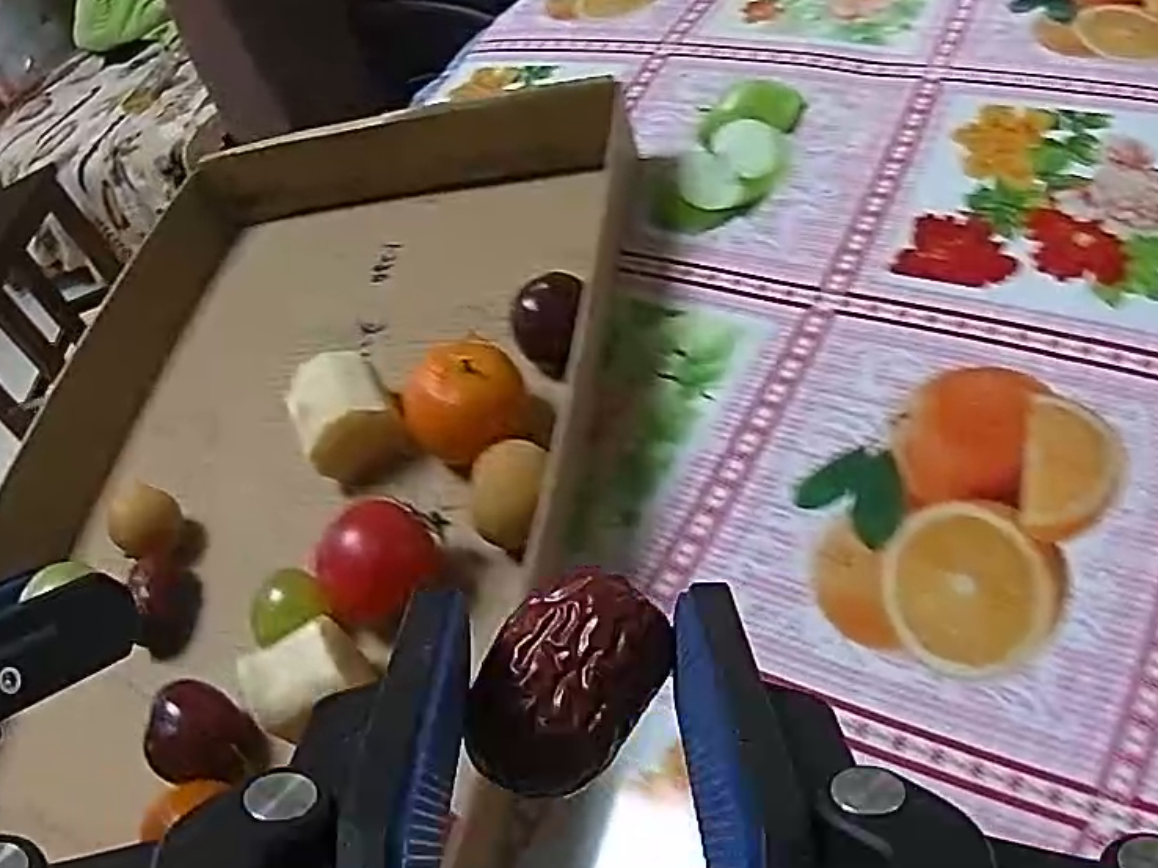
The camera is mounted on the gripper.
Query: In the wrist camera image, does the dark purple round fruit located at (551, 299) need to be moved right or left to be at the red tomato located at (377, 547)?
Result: left
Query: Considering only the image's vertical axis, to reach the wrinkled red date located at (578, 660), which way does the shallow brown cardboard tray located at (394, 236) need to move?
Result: down
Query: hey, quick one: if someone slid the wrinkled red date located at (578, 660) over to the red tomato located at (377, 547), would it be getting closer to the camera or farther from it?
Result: farther
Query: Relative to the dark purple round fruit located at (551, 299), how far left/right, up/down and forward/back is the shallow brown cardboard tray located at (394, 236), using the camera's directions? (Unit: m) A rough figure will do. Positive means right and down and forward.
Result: [-0.06, -0.03, 0.09]
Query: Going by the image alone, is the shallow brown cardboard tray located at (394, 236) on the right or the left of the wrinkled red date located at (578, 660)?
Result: left
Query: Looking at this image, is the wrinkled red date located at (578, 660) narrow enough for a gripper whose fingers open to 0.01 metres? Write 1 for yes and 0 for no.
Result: 0
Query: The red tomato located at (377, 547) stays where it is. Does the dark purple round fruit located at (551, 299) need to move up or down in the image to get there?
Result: down
